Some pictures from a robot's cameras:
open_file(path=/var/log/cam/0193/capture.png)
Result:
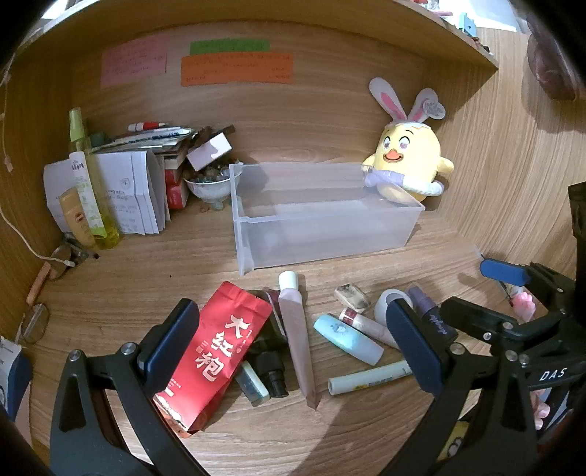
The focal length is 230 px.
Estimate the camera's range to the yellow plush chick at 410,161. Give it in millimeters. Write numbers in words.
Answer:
Three hundred sixty-two millimetres.
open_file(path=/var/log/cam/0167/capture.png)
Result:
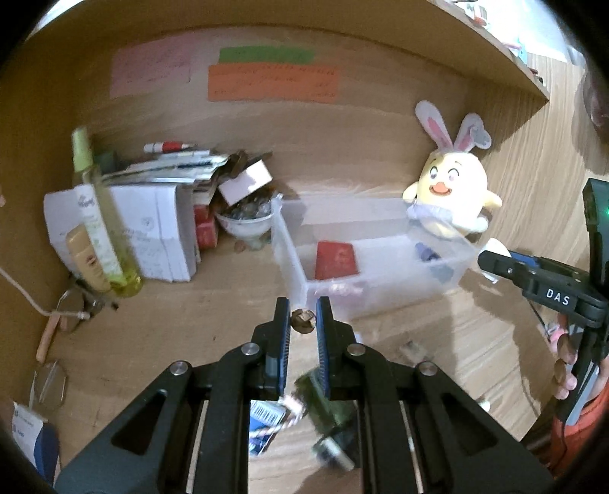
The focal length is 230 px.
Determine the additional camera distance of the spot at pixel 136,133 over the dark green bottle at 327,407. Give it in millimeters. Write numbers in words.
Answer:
One hundred thirty-three millimetres.
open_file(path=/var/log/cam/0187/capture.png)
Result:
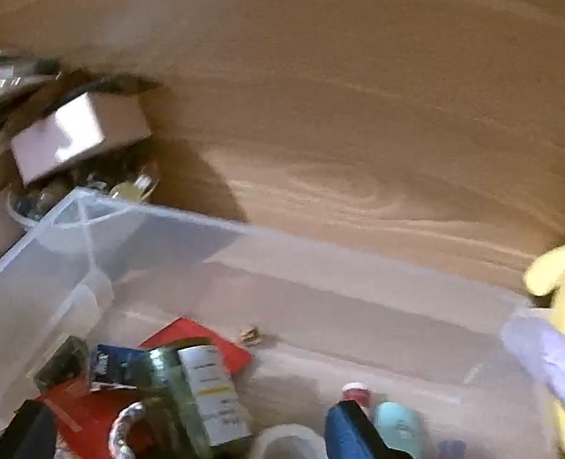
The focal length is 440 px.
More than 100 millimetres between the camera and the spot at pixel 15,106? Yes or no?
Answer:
Yes.
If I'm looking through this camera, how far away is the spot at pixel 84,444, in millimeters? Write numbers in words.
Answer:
One hundred fifty-seven millimetres.
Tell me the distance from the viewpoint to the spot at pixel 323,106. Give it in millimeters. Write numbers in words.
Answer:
Two hundred eighty-six millimetres.
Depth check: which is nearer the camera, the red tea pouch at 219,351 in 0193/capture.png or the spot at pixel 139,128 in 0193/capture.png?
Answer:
The red tea pouch at 219,351 in 0193/capture.png.
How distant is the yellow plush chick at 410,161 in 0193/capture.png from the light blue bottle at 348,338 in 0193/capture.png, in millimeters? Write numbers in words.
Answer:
Three hundred thirty-eight millimetres.
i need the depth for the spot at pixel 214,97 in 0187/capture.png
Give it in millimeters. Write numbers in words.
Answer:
Two hundred ninety-eight millimetres.
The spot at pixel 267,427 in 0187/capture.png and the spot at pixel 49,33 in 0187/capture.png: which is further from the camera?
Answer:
The spot at pixel 49,33 in 0187/capture.png.
